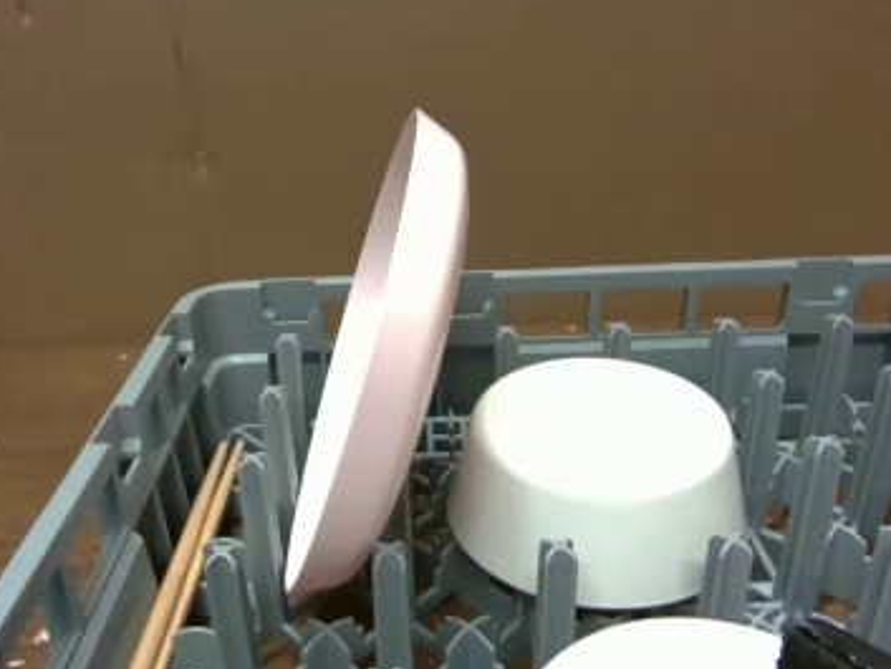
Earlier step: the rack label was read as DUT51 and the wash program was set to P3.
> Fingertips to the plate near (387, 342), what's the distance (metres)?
I estimate 0.137 m.
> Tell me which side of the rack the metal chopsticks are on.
The chopsticks on the left side of the rack look wooden, not metal.
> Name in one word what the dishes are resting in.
Rack
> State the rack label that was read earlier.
The rack label was read as DUT51.
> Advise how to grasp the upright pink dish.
Pinch its upper rim gently and lift straight up.
